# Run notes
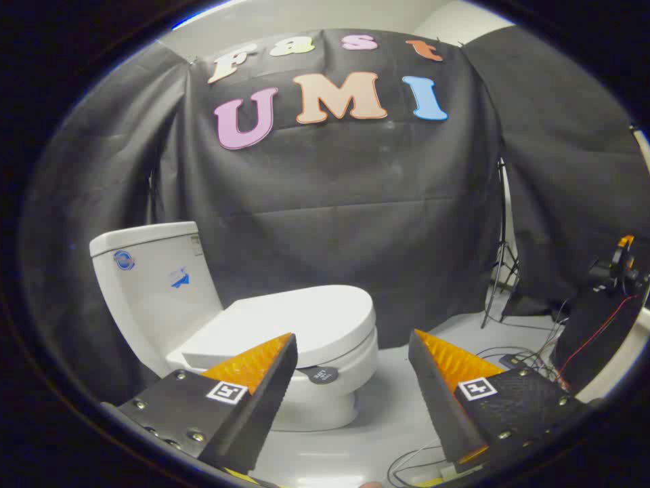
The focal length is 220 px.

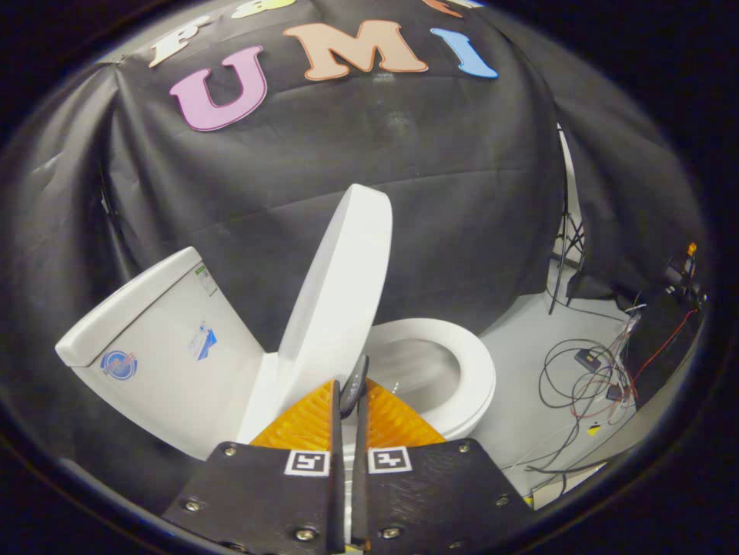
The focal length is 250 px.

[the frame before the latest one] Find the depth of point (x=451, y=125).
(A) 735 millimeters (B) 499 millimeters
A
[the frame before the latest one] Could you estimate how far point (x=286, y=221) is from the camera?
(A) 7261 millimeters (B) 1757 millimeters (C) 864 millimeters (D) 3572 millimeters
C
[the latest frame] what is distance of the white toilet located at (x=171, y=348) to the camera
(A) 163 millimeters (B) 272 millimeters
B
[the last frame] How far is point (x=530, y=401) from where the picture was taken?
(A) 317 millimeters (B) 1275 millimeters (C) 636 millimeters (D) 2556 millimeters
C
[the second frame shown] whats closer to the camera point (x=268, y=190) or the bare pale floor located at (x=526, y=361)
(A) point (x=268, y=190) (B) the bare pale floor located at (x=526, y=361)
A
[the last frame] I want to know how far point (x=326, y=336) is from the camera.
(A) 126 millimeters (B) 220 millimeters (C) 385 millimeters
A
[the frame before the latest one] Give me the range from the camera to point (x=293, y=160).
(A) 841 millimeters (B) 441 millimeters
A
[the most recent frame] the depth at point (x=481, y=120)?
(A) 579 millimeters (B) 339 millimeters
A
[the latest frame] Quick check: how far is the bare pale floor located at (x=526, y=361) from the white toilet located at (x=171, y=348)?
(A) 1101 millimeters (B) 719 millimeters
A
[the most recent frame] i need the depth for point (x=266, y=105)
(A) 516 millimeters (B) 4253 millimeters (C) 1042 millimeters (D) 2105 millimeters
A
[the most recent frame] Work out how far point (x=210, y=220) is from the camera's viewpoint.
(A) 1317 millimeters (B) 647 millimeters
B
